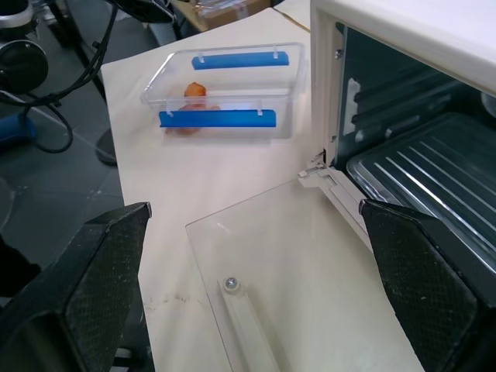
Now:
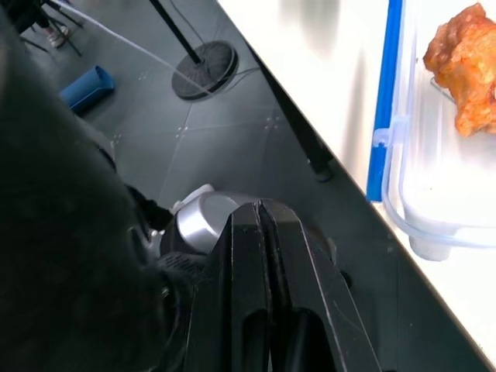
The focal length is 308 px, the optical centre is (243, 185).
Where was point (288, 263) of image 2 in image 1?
on the gripper
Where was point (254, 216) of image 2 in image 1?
on the gripper
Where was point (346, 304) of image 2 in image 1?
on the gripper
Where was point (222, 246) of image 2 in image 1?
on the gripper
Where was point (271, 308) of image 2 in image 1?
on the gripper
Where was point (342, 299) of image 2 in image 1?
on the gripper
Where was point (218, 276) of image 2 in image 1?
on the gripper
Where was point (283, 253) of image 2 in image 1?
on the gripper
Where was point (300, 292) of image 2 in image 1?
on the gripper
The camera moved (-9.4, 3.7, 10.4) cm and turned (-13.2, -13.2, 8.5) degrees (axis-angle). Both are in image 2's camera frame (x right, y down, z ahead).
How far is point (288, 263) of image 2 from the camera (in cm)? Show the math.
Same point in image 1: it moves with the camera, so can't triangulate
Depth by eye ≈ 6.6 cm
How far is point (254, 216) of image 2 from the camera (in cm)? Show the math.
Same point in image 1: it moves with the camera, so can't triangulate
Depth by eye ≈ 8.3 cm
